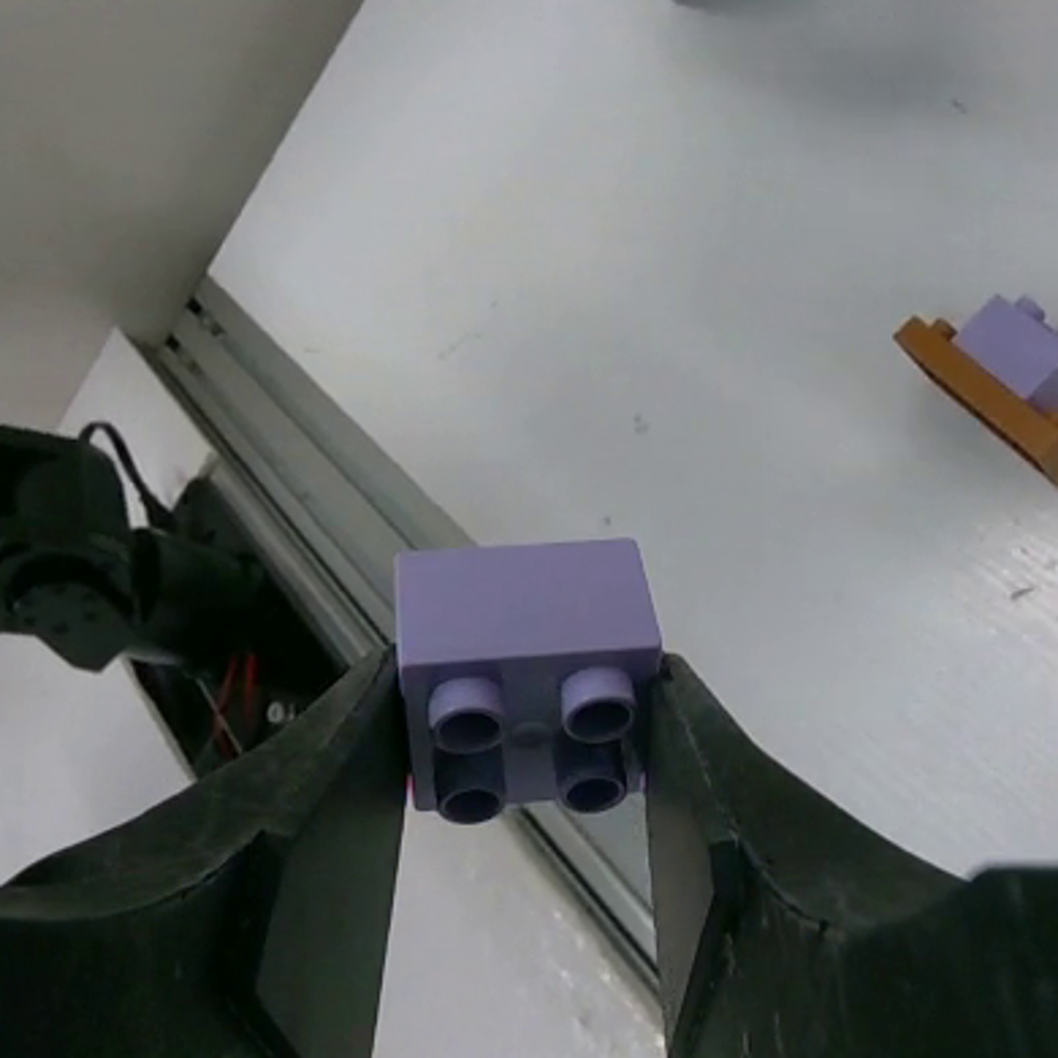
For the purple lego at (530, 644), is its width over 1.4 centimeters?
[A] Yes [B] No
[A]
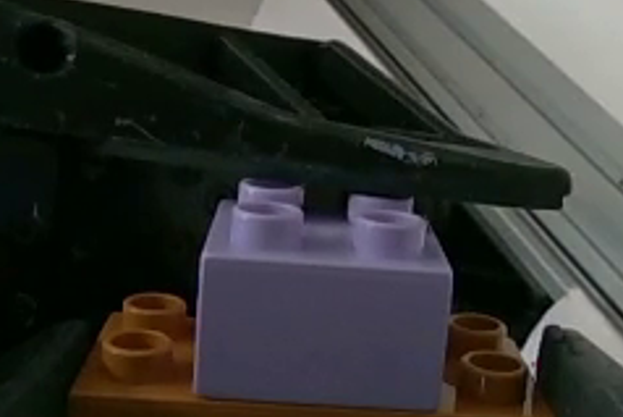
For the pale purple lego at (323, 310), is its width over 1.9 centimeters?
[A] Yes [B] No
[A]
